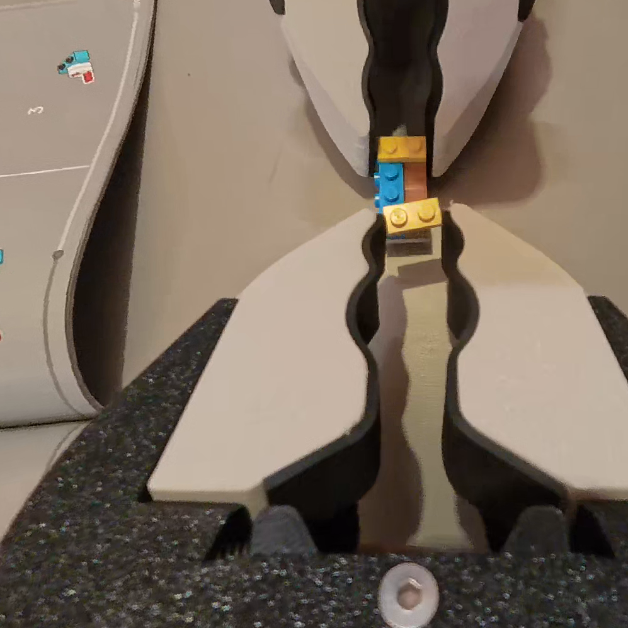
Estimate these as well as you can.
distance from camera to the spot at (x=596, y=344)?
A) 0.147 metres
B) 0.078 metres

B

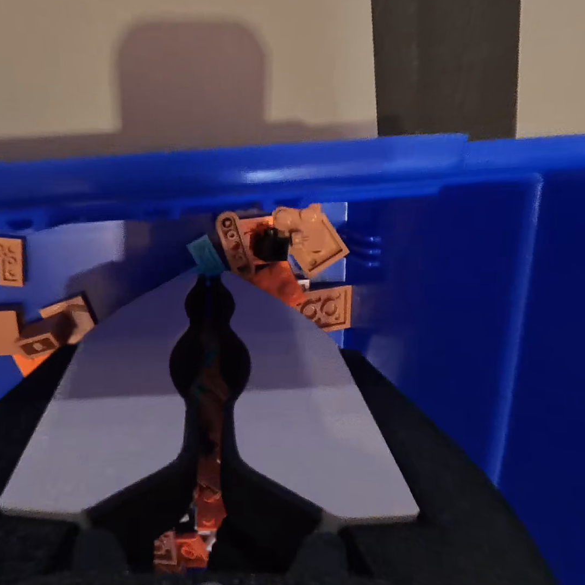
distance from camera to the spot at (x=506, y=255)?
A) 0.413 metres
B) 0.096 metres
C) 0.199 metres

B

